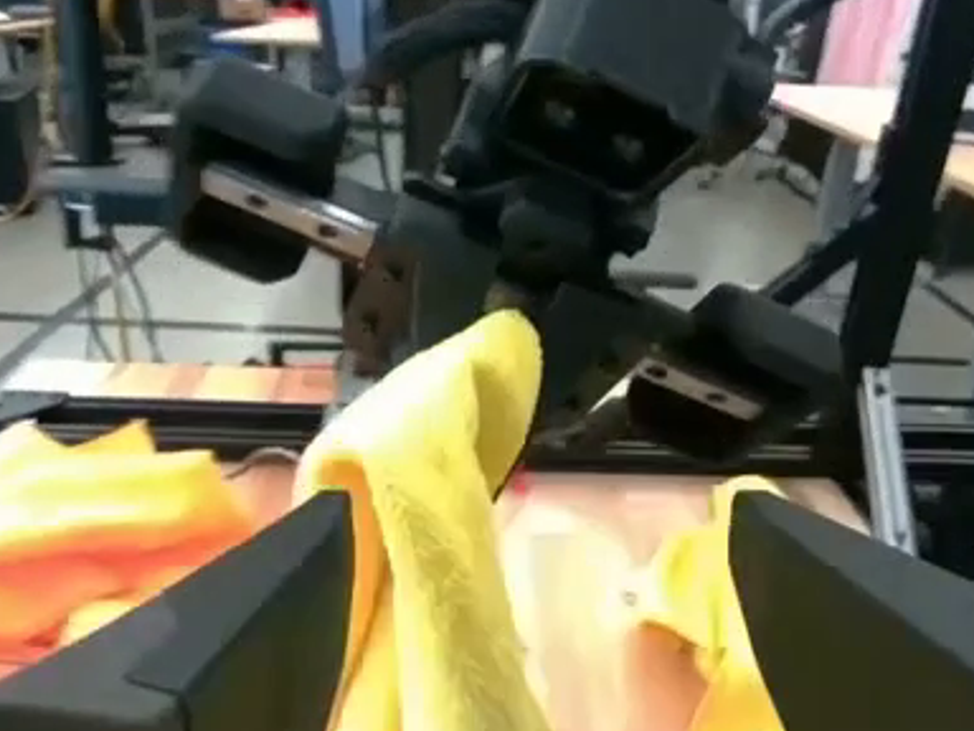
In the pointing direction, the distance still to close between the jaws and the towel @ (442, 549) is 0.9 cm.
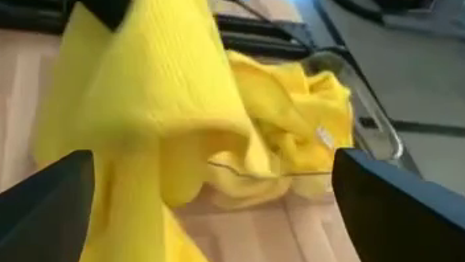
In the pointing direction, the distance still to close between the jaws and the towel @ (148, 89) is 2.6 cm.
